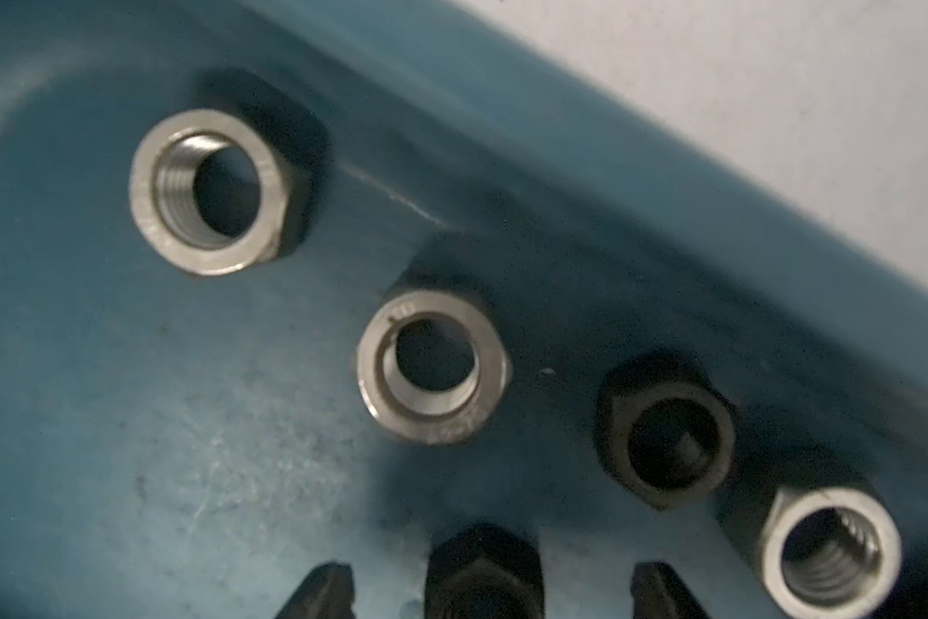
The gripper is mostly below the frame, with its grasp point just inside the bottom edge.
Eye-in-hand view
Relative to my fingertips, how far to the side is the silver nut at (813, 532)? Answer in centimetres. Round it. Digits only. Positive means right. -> 6
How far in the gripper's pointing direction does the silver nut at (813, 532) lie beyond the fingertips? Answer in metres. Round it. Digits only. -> 0.01
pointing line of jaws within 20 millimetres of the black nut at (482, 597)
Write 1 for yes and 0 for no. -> 1
